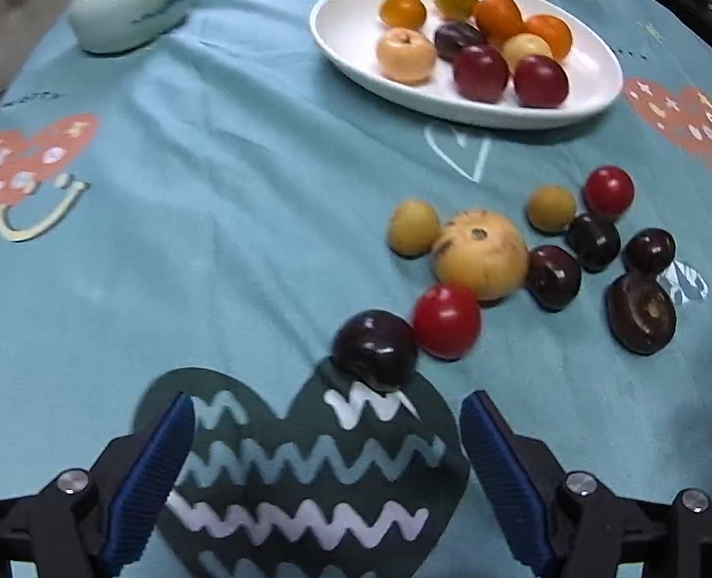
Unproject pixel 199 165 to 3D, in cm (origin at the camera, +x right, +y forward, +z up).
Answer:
(-9.4, 24.4, 7.5)

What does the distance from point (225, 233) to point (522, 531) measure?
19.4cm

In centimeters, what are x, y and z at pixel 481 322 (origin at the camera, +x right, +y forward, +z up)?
(5.4, 17.9, -1.4)

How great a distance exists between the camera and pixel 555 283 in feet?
0.617

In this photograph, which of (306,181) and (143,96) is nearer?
(306,181)

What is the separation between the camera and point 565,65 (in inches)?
12.00

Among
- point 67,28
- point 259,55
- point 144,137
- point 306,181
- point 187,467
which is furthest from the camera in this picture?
point 67,28

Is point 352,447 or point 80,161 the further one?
point 80,161

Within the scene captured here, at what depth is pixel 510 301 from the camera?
0.661 feet

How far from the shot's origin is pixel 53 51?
341mm

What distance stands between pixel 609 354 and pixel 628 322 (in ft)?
0.061

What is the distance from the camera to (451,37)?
0.281 meters

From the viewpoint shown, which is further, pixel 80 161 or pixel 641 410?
pixel 80 161

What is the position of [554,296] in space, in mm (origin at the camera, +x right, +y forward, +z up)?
(94, 190, -4)

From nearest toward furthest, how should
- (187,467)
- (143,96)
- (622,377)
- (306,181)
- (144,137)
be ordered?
1. (187,467)
2. (622,377)
3. (306,181)
4. (144,137)
5. (143,96)

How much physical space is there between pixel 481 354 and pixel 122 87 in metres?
0.336

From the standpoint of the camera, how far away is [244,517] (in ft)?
0.487

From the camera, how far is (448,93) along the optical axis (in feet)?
0.900

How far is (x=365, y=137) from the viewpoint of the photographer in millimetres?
248

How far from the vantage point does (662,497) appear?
147 millimetres

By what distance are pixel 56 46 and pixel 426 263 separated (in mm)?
480

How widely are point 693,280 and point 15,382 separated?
0.390 m

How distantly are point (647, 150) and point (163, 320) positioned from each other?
34.2 cm
